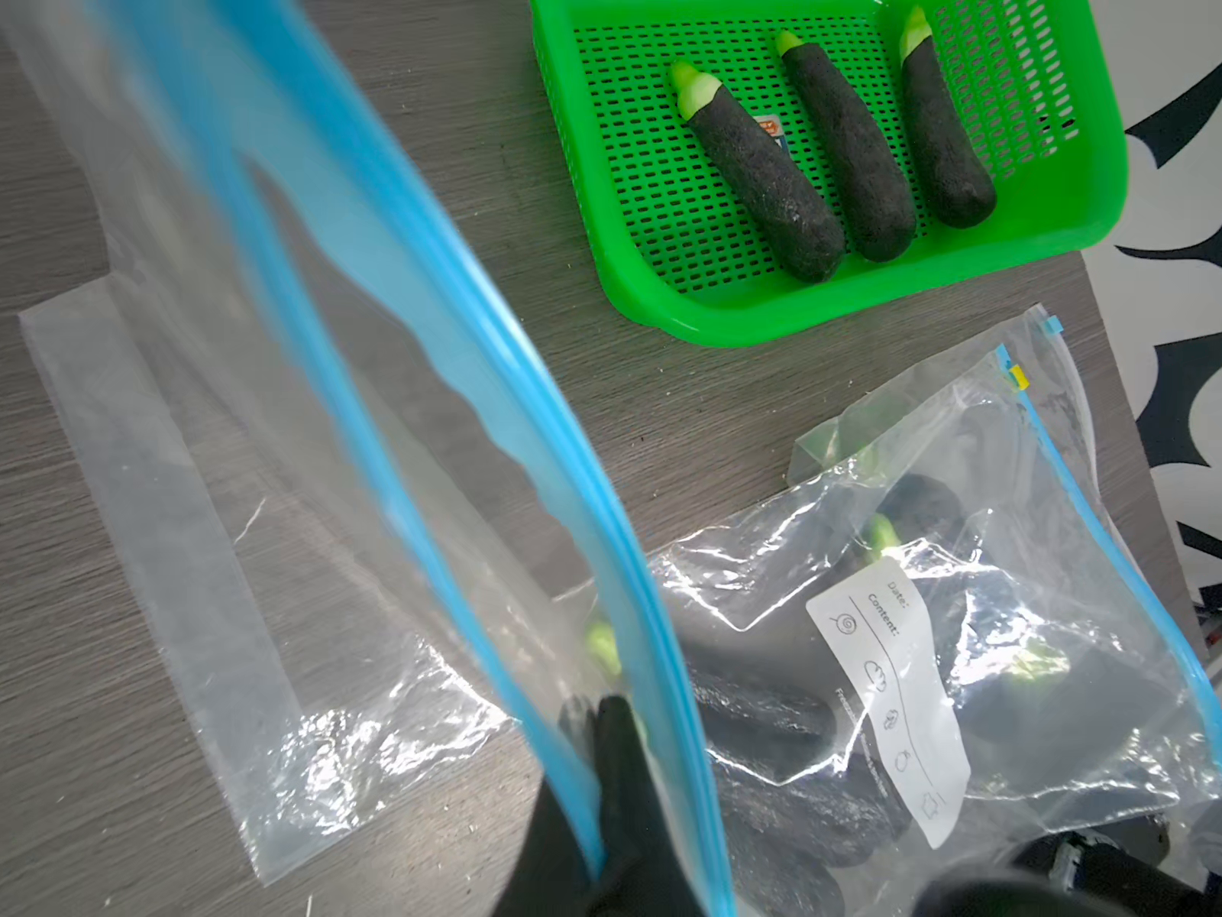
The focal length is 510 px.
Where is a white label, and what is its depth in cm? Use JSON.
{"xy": [888, 699], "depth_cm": 24.0}
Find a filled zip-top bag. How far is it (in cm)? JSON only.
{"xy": [1078, 633], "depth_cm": 27.1}
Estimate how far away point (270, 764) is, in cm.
23.7
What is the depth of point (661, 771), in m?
0.081
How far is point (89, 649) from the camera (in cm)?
22.1
